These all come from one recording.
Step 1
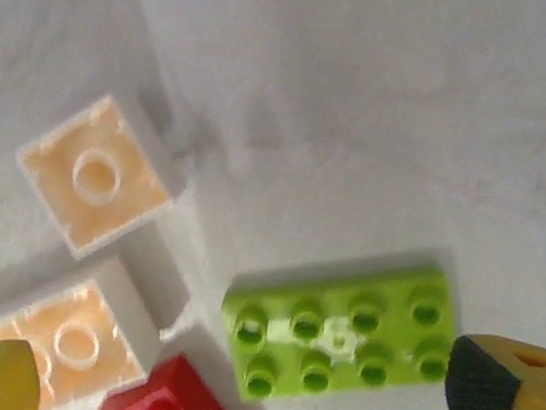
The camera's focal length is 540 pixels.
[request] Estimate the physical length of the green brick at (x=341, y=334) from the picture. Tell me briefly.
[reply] Estimated 6.4 centimeters.
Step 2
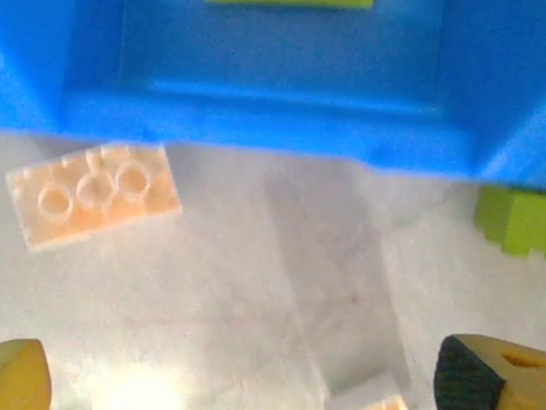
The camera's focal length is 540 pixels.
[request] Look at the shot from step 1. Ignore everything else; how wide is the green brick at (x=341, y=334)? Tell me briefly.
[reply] Best guess: 3.2 centimeters.
